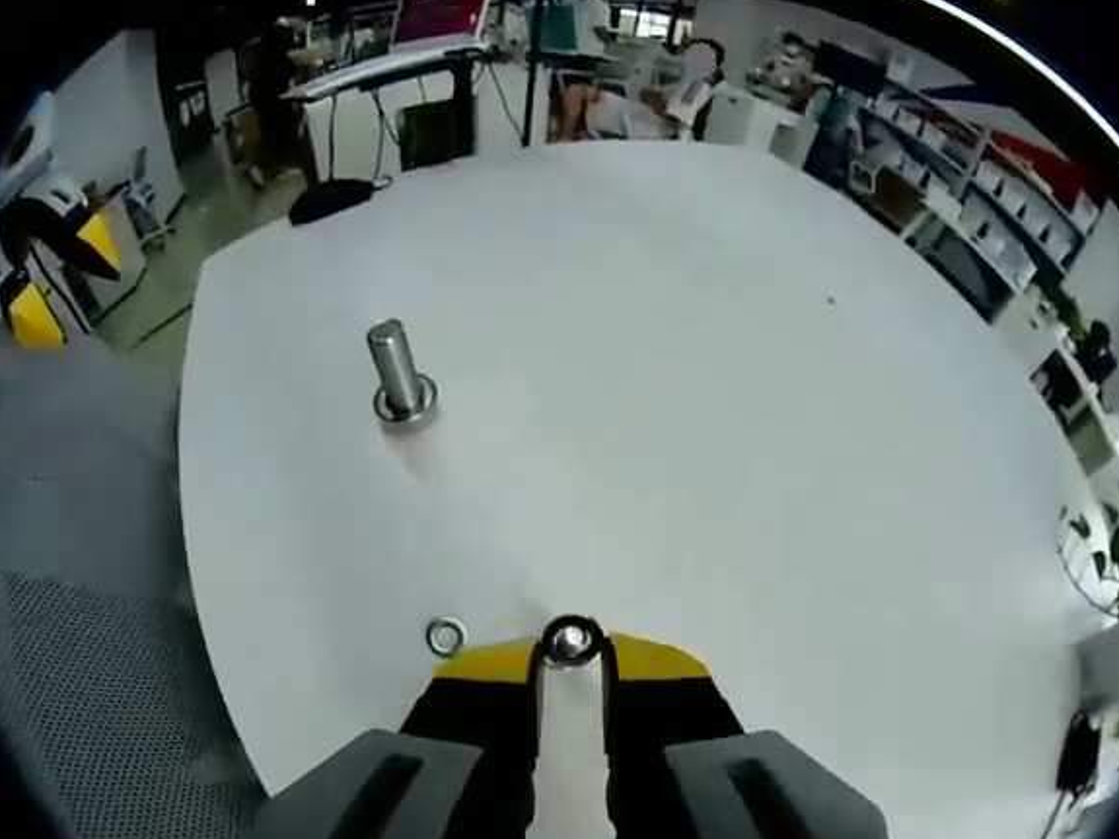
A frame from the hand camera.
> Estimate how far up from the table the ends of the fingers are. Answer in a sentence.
The drop is 5.9 centimeters.
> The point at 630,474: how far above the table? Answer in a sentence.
Its height is 0.0 centimeters.
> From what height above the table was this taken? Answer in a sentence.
The camera is at 19.5 centimeters.
